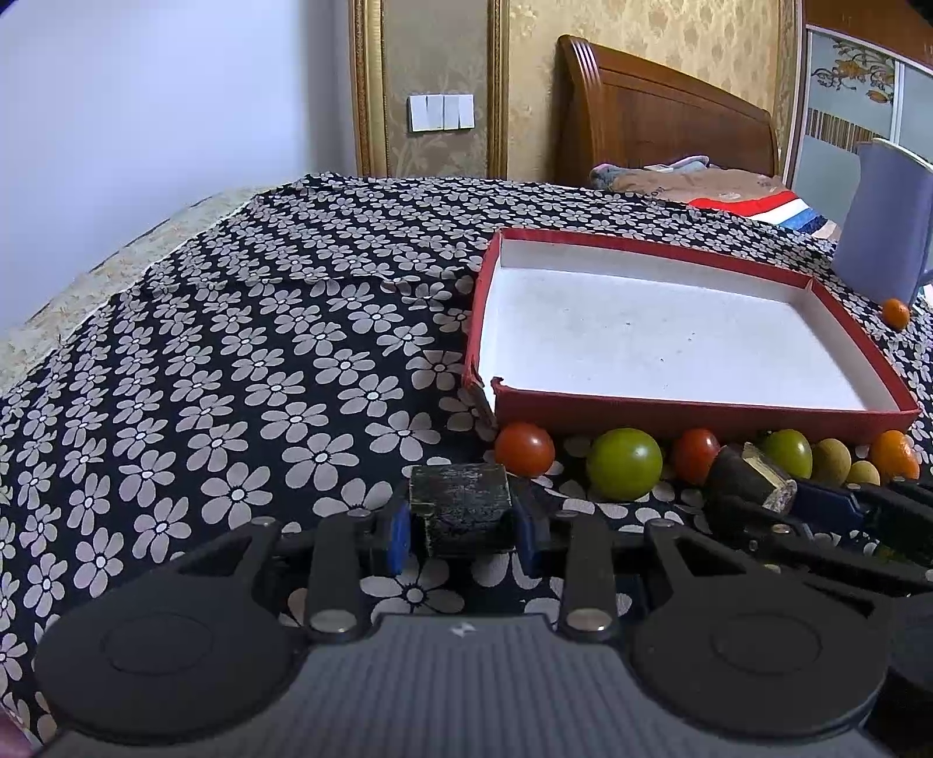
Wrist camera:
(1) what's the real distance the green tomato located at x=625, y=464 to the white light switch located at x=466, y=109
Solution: 1.030 metres
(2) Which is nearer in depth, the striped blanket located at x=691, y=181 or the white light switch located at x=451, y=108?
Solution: the white light switch
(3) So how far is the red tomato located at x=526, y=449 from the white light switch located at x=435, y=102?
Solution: 0.971 metres
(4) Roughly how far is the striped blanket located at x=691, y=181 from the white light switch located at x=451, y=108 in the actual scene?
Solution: 0.784 metres
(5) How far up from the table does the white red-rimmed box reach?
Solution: 0.033 metres
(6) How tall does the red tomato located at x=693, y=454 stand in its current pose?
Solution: 0.017 metres
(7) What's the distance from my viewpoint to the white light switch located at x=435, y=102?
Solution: 0.862 metres
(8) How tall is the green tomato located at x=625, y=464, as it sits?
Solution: 0.023 metres
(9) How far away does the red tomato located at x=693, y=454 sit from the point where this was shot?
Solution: 0.184 metres
